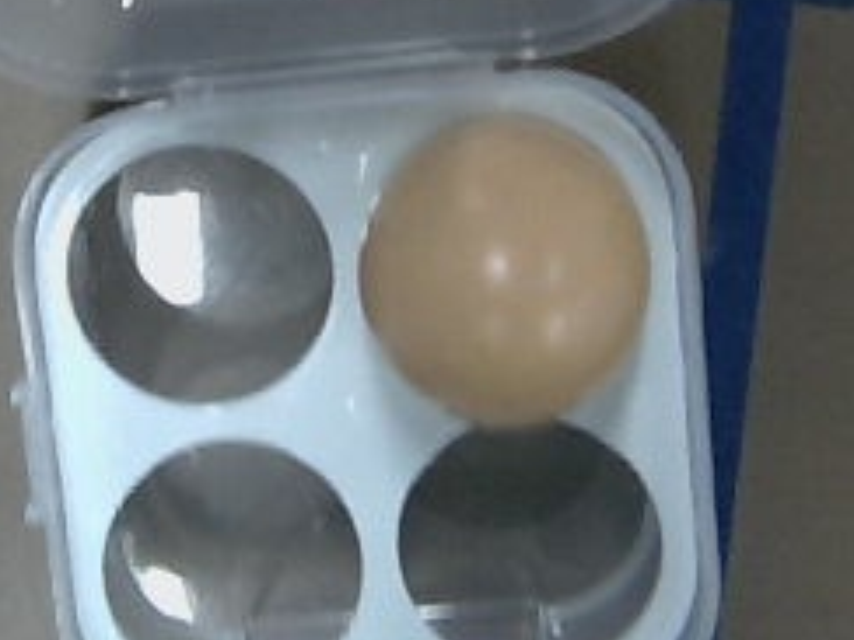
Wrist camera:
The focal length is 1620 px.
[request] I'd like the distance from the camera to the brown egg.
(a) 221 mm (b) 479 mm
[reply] a
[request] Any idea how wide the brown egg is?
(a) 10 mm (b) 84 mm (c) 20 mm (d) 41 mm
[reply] d
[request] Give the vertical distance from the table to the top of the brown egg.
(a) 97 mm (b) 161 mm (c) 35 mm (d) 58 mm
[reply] d
